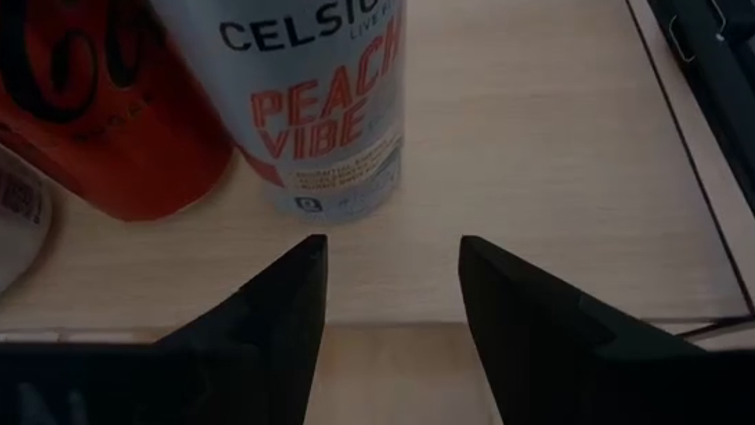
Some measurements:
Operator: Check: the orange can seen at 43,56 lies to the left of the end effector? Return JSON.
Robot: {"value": true}
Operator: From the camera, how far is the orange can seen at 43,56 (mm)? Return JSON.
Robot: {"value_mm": 101}
